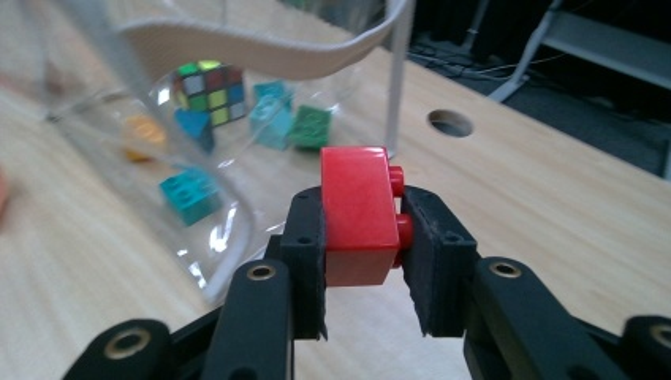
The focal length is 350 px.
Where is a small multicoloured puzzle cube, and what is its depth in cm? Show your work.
Position in the image: (208, 86)
Edge pixels: (175, 96), (244, 90)
Apparent size = sqrt((244 - 175)^2 + (96 - 90)^2) = 69 px
True size ≈ 5.9 cm
Depth = focal length * true size / apparent size = 350 * 5.9 / 69 = 29.9 cm
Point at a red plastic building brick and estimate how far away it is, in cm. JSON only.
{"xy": [369, 231], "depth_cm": 9.0}
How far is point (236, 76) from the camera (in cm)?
30.2
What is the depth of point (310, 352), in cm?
19.6
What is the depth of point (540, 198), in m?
0.31
